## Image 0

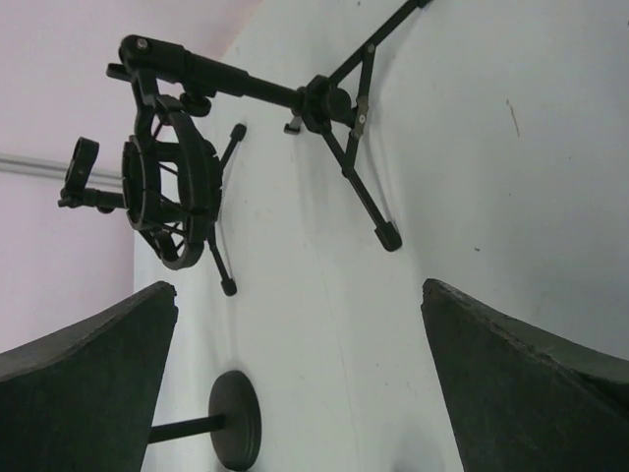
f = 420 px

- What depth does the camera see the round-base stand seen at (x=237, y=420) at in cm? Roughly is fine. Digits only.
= 47
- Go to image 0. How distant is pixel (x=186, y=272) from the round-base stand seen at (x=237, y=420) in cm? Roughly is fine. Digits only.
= 28
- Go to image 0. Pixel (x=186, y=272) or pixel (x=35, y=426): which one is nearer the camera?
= pixel (x=35, y=426)
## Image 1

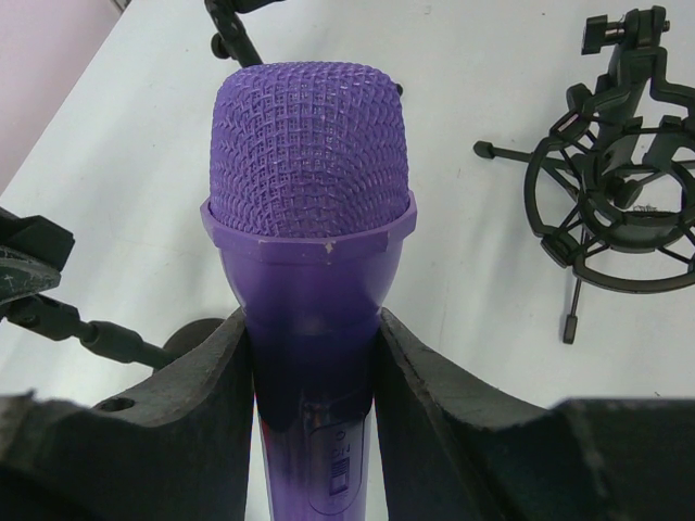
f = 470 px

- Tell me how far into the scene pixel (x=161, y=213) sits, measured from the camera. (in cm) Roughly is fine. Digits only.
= 54
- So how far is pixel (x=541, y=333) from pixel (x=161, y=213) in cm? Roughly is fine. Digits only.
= 43
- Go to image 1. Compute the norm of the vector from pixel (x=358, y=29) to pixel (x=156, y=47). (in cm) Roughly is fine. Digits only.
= 32
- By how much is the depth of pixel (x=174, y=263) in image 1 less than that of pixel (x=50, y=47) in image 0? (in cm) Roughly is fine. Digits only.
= 9
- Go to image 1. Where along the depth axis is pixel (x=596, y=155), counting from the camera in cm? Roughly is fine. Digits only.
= 22
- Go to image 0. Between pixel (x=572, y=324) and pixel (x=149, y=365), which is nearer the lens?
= pixel (x=149, y=365)
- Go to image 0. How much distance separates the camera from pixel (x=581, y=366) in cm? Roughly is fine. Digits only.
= 7
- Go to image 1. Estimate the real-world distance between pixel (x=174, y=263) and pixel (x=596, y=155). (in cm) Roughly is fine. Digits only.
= 42
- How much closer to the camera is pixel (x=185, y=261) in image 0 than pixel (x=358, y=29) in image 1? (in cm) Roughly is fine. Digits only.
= 34
